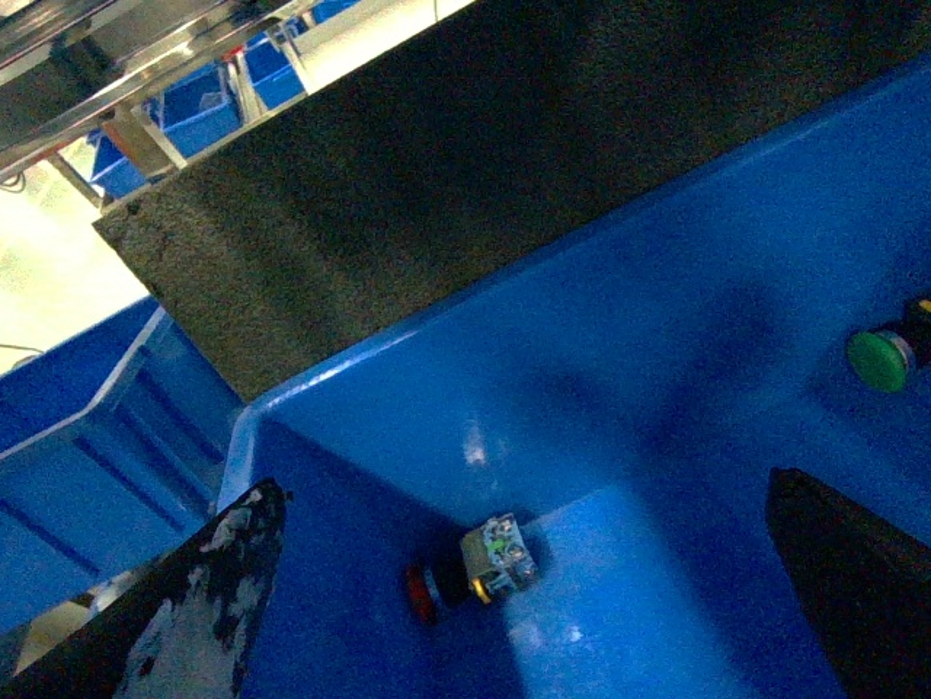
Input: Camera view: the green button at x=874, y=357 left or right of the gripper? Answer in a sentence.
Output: Horizontally, the green button at x=874, y=357 is offset from the gripper to the right.
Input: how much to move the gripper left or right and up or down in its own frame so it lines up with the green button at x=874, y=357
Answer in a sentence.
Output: The alignment correction needed for the green button at x=874, y=357 in the end effector's frame is 0.218 meters to the right and 0.099 meters down.
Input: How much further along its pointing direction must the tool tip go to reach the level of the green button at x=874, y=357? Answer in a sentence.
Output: The green button at x=874, y=357 lies ahead of the gripper tips, along the gripper axis, by 0.216 meters.
